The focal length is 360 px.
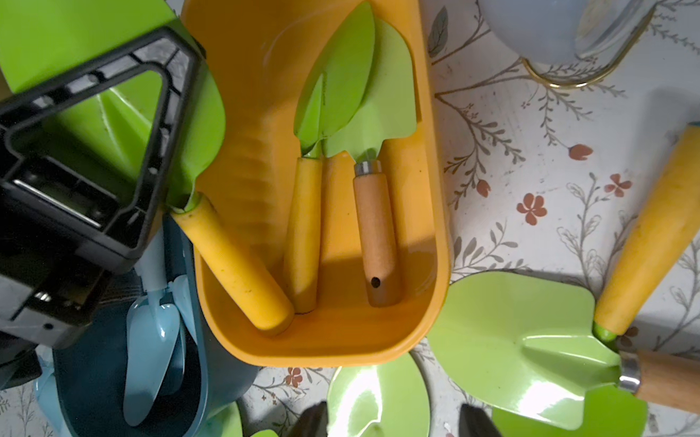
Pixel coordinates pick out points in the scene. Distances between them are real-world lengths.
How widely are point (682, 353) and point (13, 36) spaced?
307 mm

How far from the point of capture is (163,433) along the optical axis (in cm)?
26.9

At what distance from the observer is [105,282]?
14.9 centimetres

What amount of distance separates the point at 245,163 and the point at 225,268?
0.348 ft

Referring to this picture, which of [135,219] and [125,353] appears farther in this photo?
[125,353]

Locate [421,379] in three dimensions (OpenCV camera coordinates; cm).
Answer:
(4.8, 9.9, 22.9)

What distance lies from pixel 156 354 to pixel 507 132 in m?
0.312

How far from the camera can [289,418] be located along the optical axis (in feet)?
0.928

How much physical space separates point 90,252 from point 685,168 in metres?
0.244

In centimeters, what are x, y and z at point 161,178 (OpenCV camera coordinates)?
(-6.9, -1.4, 14.6)

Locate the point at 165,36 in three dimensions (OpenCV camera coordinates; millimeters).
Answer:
(-62, -59, 134)

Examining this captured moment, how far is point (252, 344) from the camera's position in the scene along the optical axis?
222mm

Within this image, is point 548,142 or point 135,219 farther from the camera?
point 548,142

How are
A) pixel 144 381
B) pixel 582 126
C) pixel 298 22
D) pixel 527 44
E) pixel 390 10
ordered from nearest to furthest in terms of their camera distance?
pixel 527 44 → pixel 582 126 → pixel 390 10 → pixel 298 22 → pixel 144 381

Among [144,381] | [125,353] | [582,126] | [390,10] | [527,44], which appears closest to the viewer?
[527,44]

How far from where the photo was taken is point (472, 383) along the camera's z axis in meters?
0.206

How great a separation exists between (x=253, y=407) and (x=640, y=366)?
273 mm

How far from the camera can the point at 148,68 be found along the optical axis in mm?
137

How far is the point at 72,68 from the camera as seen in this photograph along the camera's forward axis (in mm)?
130

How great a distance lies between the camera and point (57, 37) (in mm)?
130

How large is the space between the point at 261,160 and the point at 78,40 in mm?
163

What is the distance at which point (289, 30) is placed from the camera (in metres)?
0.289
